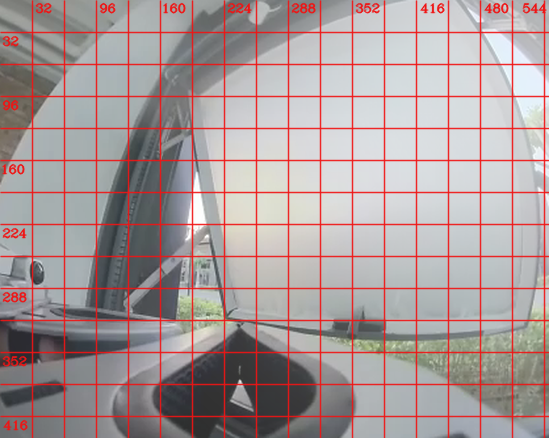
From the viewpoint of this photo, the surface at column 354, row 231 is 16.8 inches away.
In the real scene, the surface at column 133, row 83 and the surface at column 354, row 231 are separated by 29.6 inches, point to point.
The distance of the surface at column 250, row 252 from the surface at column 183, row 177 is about 11.7 inches.
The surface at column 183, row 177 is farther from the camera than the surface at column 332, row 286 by 3.9 inches.
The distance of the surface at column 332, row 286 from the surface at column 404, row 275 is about 6.1 inches.
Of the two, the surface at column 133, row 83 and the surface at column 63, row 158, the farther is the surface at column 133, row 83.
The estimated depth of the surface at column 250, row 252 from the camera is 21.4 inches.
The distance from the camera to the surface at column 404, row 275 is 15.0 inches.
